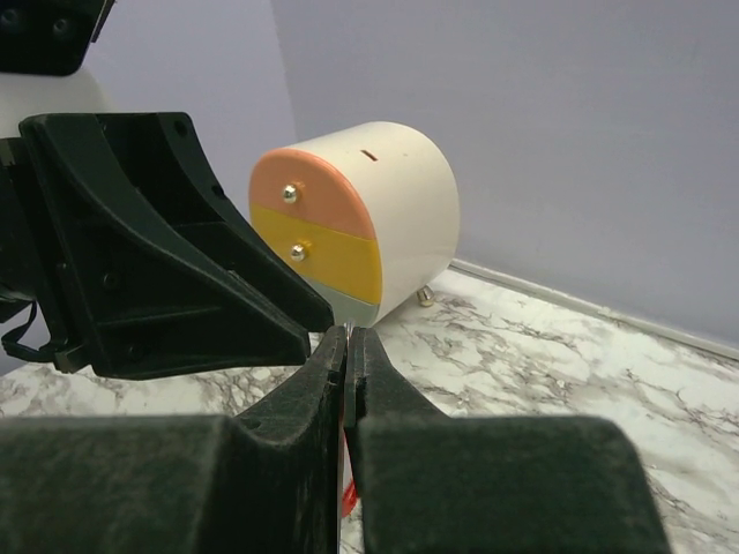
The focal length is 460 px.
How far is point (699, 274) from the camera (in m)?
0.55
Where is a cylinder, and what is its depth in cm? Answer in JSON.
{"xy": [355, 204], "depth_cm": 46.7}
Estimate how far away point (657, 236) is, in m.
0.56
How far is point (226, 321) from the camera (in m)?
0.17
